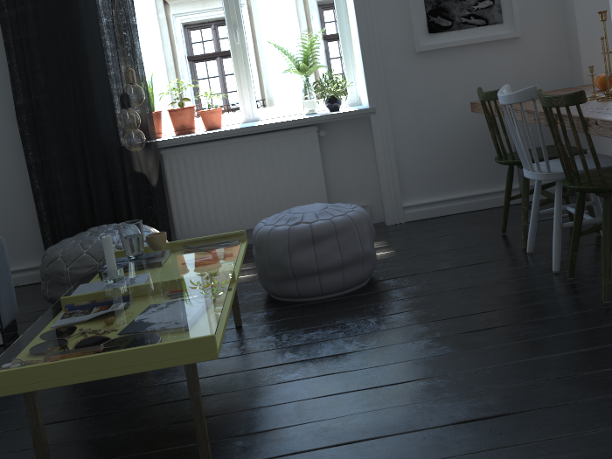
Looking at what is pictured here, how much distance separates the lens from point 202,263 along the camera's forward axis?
29.7 ft

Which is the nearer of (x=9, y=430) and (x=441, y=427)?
(x=441, y=427)

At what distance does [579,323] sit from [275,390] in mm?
1113

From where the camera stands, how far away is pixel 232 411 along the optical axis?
2592mm

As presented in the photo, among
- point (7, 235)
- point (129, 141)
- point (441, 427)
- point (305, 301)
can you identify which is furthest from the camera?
point (7, 235)

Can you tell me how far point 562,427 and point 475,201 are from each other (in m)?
2.96

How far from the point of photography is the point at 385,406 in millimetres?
2422

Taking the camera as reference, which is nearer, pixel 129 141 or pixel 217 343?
pixel 217 343

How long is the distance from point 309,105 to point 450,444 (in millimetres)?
3288

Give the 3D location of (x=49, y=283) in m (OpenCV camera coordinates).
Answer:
(-1.31, 0.27, 4.08)

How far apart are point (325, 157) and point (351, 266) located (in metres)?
1.53

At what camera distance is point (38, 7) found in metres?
4.55

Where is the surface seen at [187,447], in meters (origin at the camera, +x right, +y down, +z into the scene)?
(-0.35, 0.63, 2.40)

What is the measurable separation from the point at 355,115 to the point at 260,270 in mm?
1518

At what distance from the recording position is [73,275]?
13.1ft

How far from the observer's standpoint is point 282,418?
2474 mm

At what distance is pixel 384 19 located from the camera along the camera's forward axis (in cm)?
474

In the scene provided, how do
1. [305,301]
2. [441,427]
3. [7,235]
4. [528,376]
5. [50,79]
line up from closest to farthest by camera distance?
[441,427]
[528,376]
[305,301]
[50,79]
[7,235]

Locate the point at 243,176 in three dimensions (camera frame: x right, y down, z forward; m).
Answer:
(-0.40, -0.34, 4.94)

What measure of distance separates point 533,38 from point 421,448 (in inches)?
134

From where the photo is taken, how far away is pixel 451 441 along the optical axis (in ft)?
7.05

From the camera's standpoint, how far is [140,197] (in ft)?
15.8

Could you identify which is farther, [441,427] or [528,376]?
[528,376]
